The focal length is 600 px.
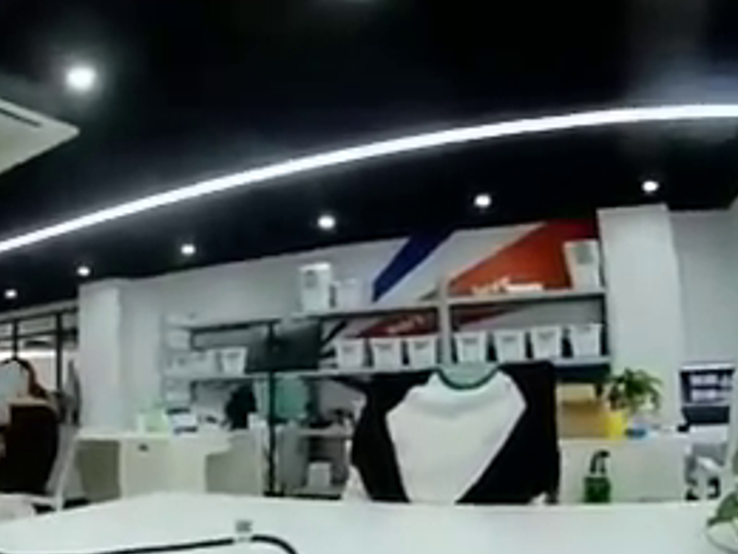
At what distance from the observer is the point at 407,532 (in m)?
0.78

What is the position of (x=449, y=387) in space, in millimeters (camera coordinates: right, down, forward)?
(174, 220, 1236)

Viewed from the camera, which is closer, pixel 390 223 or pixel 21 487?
pixel 21 487

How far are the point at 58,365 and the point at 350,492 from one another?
5.09 meters

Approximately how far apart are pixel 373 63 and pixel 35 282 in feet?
13.41

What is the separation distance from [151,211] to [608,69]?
13.600 ft

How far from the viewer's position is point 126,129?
12.601ft

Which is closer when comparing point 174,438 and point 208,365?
point 174,438

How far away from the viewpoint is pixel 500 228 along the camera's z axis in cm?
554.8

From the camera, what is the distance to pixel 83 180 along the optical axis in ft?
14.44

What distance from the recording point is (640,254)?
4865 millimetres

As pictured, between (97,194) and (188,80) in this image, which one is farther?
(97,194)

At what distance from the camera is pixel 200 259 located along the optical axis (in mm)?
6059

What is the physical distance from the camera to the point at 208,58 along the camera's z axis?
326.9 centimetres

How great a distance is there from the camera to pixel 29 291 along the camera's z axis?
5.37 metres

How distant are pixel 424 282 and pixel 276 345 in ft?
6.76

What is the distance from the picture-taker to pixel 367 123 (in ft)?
14.13

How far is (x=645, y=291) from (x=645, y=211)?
703mm

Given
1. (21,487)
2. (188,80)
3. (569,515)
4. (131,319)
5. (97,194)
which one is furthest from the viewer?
(131,319)

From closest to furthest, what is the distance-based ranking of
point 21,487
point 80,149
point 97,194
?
point 21,487 → point 80,149 → point 97,194

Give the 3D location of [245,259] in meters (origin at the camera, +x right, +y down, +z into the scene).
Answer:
(-1.255, -0.176, 6.068)

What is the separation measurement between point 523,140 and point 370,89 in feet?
4.95

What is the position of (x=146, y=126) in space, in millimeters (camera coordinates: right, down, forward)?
(-1448, -1073, 3845)
